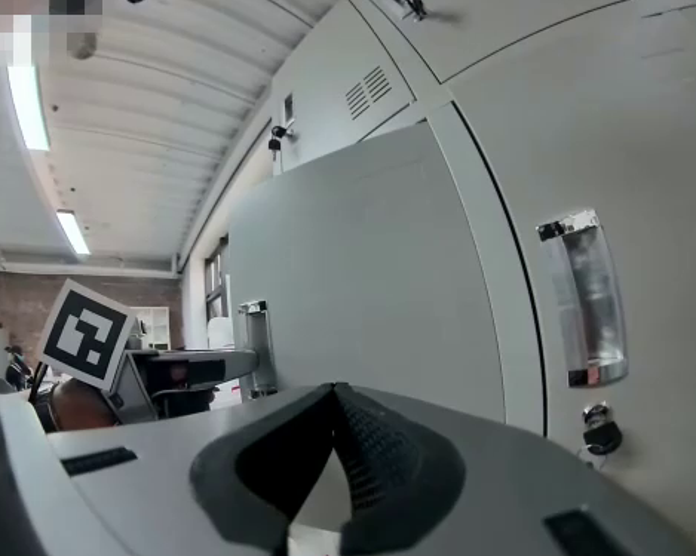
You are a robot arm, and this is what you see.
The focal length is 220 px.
Estimate the distance from the camera to the spot at (530, 134). In inches, please. Just the number. 5.0
Is the spot at (258, 381) nearer to the point the photo was taken from than the spot at (487, 334)? No
Please report the distance between the lens and the spot at (171, 338). In inches, please. Just the number. 119.8
